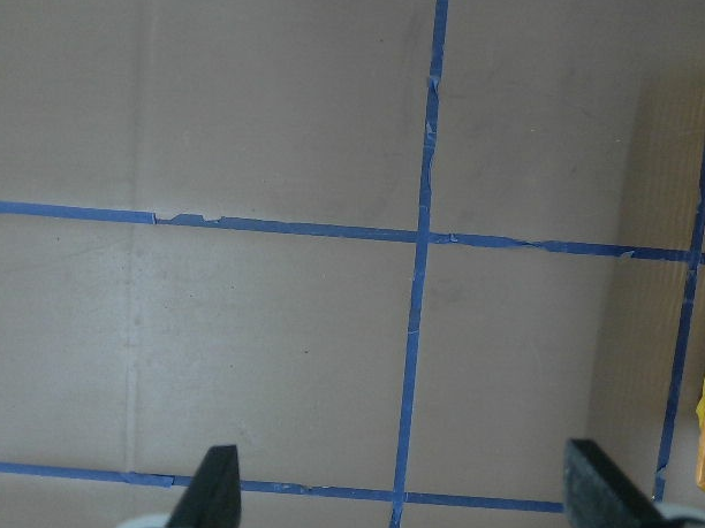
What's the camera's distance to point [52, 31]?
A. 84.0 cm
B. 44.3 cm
B
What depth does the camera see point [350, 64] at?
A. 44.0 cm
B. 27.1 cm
A
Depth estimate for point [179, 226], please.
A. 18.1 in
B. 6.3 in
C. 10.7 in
A
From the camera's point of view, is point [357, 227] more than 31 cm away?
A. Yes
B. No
A
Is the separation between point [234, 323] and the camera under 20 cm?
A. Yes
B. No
B
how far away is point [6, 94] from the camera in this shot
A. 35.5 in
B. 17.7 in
B
